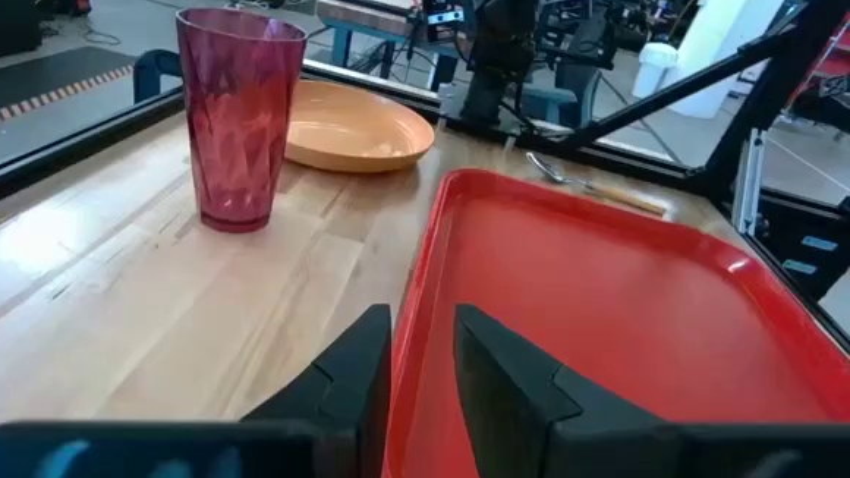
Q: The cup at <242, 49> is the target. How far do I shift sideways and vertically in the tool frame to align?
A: Left by 10.4 centimetres; up by 7.0 centimetres
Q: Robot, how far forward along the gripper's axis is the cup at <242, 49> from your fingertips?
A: 23.9 centimetres
